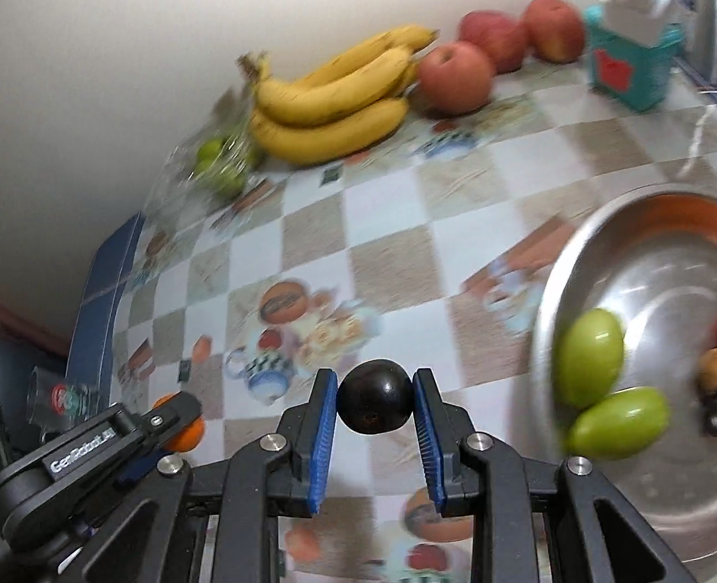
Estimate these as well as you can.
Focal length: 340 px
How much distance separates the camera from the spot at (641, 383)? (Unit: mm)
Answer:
About 139 mm from the camera.
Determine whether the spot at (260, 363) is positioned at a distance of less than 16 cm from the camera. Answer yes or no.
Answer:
No.
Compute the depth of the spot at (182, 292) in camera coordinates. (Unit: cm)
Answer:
Roughly 34.4 cm from the viewpoint.
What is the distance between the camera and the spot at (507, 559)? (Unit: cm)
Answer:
I'd say 4.1 cm.
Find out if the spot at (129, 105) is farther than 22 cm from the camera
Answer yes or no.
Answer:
Yes.
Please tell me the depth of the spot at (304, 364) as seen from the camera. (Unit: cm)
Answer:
I'd say 24.5 cm.
